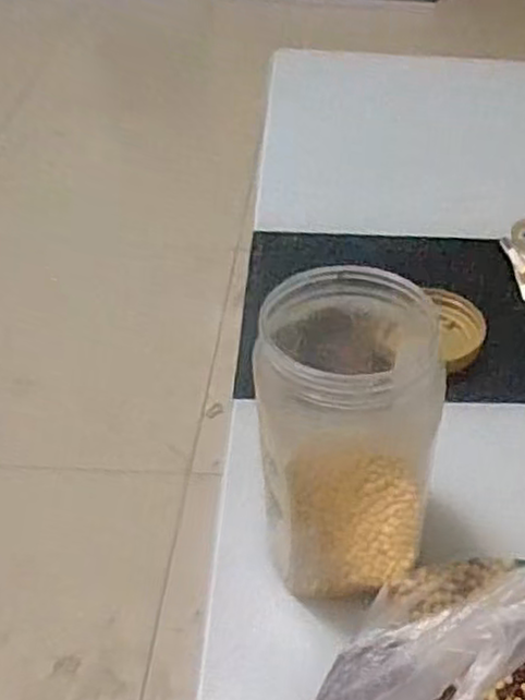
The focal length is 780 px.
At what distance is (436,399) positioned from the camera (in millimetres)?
473

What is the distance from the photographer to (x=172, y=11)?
2138mm

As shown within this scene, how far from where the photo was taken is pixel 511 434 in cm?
69.9

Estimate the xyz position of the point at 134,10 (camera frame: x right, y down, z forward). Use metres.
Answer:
(-0.284, -0.789, 2.159)

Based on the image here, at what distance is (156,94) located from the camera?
7.093ft

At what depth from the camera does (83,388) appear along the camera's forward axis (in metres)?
1.598

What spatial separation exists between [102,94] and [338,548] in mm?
1845

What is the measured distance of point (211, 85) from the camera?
2184 mm

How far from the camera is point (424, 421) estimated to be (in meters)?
0.474

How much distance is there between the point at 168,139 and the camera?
7.086ft

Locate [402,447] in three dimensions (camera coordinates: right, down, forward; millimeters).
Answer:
(89, 63, 484)

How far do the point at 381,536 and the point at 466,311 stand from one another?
0.279 metres

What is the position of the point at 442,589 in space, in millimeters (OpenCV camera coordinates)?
(129, 171, 526)

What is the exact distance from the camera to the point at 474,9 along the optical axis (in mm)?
2709
